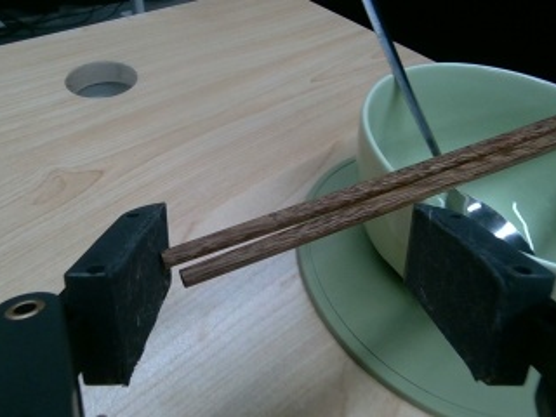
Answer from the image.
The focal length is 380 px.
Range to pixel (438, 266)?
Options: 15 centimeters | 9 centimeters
9 centimeters
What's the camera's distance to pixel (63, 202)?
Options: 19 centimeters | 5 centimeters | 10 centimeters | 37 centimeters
19 centimeters
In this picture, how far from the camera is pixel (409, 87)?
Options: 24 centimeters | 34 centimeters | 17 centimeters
17 centimeters
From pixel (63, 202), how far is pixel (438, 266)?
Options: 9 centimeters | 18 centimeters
18 centimeters
